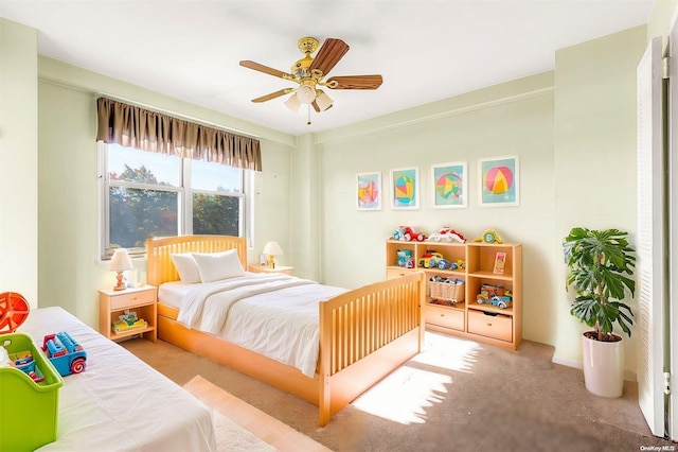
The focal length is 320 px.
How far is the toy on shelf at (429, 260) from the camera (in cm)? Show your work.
Endpoints: (419, 259), (443, 259)
Real size ≈ 29.6 cm
Size in pixels = 443 - 419 = 24 px
Depth = focal length · real size / size in pixels = 320 · 29.6 / 24 = 394.7 cm
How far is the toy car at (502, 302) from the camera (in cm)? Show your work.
Endpoints: (489, 301), (512, 302)
Real size ≈ 22.8 cm
Size in pixels = √((512 - 489)² + (302 - 301)²) = 23 px
Depth = focal length · real size / size in pixels = 320 · 22.8 / 23 = 317.2 cm
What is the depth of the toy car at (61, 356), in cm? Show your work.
Endpoints: (49, 334), (79, 373)
Real size ≈ 19.8 cm
Size in pixels = √((79 - 49)² + (373 - 334)²) = 49 px
Depth = focal length · real size / size in pixels = 320 · 19.8 / 49 = 129.3 cm
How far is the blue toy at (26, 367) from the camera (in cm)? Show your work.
Endpoints: (22, 351), (38, 383)
Real size ≈ 12.6 cm
Size in pixels = √((38 - 22)² + (383 - 351)²) = 36 px
Depth = focal length · real size / size in pixels = 320 · 12.6 / 36 = 112.0 cm
